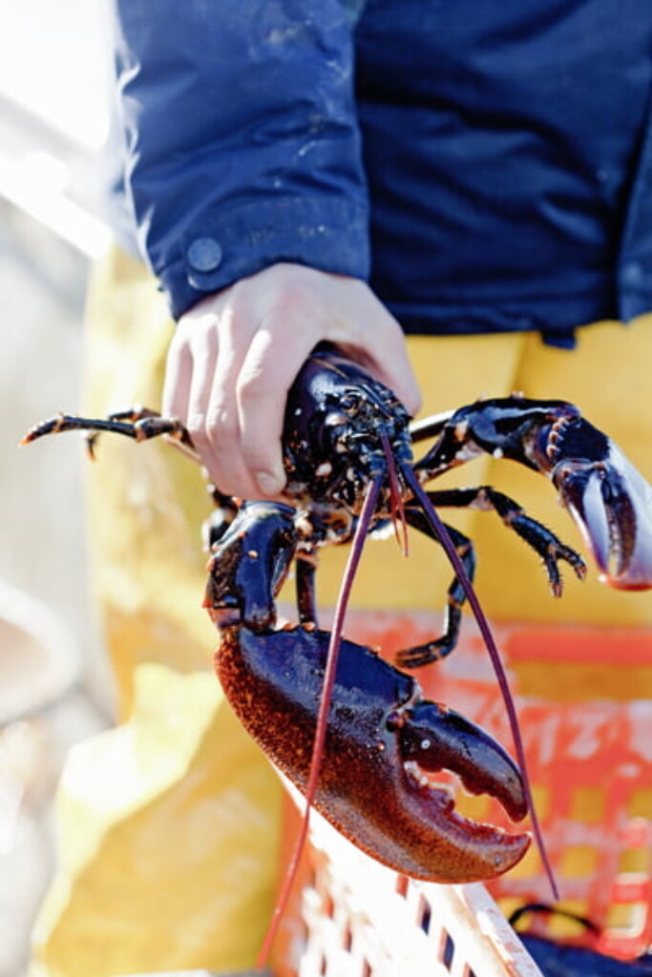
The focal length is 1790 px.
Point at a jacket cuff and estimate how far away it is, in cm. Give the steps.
Position in the image: (265, 245)
Edge pixels: (154, 269), (367, 221)
Span in the image = sqrt((367 - 154)**2 + (269 - 221)**2) = 218 px
Real span ~ 11.5 cm
Depth = focal length * real span / span in the image = 1790 * 11.5 / 218 = 94.4 cm
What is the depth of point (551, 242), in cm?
108.0
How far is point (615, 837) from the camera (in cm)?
112.5
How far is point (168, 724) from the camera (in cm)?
114.3
